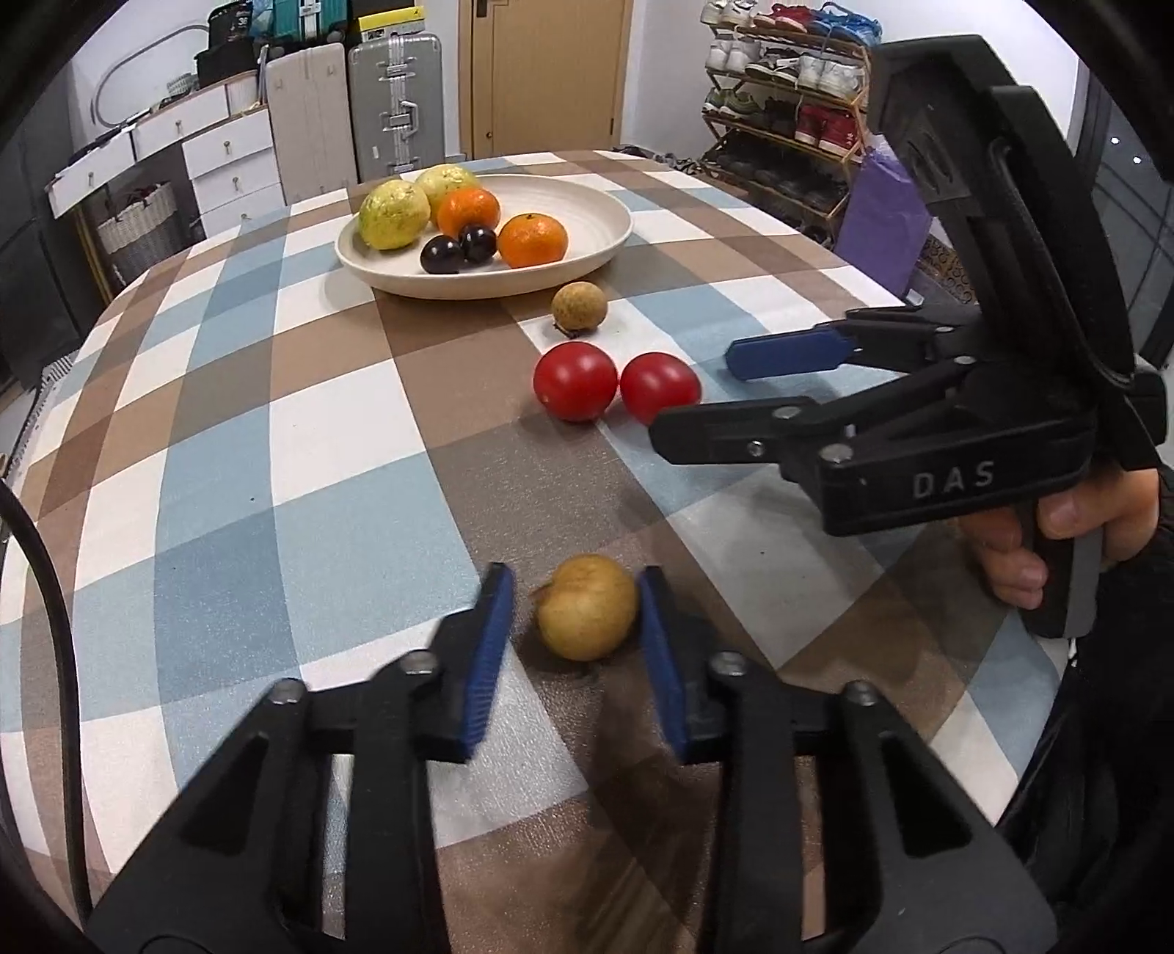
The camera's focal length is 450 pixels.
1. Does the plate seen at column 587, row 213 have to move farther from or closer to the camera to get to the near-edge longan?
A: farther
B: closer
B
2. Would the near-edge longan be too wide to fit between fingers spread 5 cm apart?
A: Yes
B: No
B
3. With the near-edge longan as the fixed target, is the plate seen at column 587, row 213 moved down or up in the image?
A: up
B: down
B
